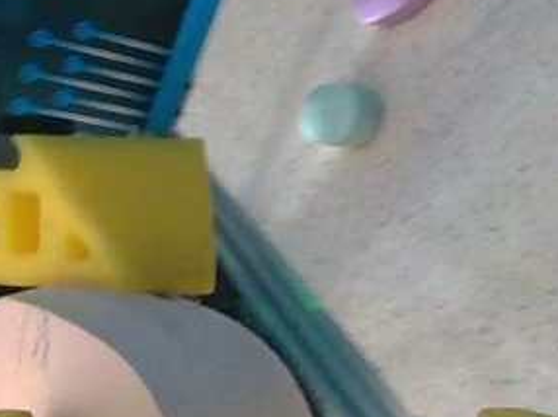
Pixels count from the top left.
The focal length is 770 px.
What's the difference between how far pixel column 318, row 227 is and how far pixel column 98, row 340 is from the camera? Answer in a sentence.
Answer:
Subtracting the depth of pixel column 98, row 340 from that of pixel column 318, row 227 gives 448 mm.
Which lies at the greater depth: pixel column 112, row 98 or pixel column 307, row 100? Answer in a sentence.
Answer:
Of pixel column 112, row 98 and pixel column 307, row 100, the one sitting further away is pixel column 112, row 98.
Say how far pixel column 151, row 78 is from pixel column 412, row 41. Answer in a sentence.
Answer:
The distance separating pixel column 151, row 78 and pixel column 412, row 41 is roughly 384 mm.
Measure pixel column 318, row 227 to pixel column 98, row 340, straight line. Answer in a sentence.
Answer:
From pixel column 318, row 227 to pixel column 98, row 340 it is 451 mm.
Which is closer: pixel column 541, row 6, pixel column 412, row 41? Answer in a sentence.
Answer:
Measured from the camera, the closer of pixel column 541, row 6 and pixel column 412, row 41 is pixel column 541, row 6.
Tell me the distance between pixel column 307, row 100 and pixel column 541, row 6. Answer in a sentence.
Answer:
Going straight from pixel column 307, row 100 to pixel column 541, row 6 covers 170 mm.
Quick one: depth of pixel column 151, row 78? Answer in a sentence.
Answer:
The estimated depth of pixel column 151, row 78 from the camera is 796 mm.
